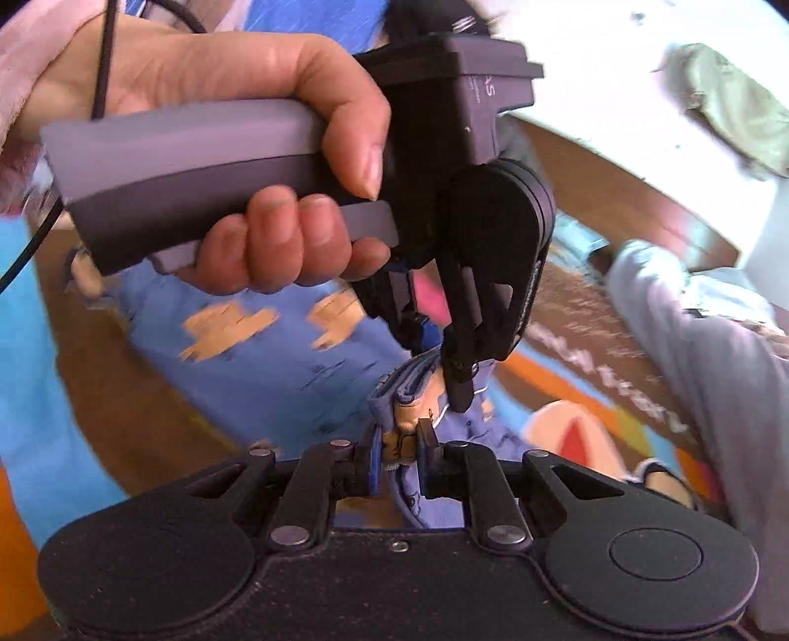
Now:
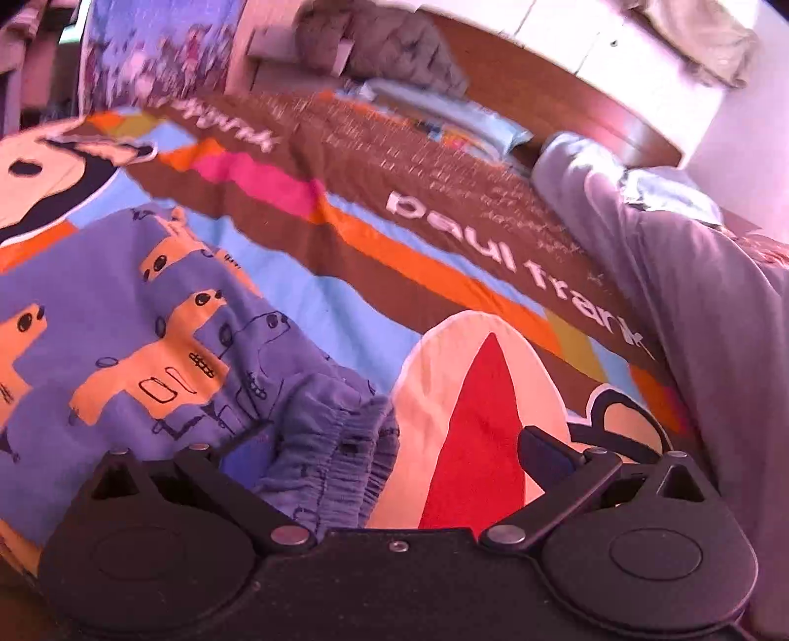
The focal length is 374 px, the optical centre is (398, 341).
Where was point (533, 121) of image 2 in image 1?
[608, 227]
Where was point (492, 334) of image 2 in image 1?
[575, 417]
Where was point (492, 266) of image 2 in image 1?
[576, 368]
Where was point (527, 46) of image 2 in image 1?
[602, 153]
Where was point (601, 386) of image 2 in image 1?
[648, 459]
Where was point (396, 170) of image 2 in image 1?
hidden
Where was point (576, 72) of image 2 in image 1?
[643, 178]
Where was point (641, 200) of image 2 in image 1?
[700, 305]
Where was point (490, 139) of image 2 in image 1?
[570, 247]
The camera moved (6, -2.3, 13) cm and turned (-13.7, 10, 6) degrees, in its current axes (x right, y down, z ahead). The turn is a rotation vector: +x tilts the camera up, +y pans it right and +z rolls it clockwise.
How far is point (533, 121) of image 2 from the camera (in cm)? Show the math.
Match in image 1: (608, 227)
Lens distortion: too large to triangulate
Depth: about 137.4 cm
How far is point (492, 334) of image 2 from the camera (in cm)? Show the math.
Match in image 1: (575, 417)
Lens distortion: too large to triangulate
Depth: about 29.5 cm
